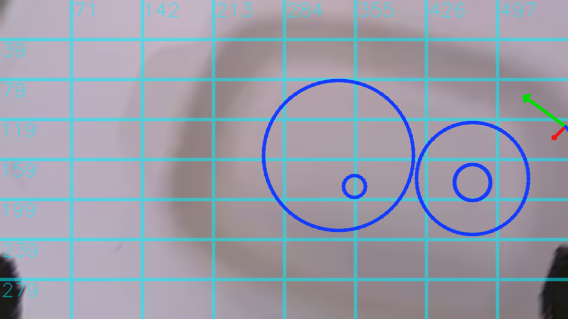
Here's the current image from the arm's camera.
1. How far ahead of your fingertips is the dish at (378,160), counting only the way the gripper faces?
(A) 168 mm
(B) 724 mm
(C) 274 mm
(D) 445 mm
A
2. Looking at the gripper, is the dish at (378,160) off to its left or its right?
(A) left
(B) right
B
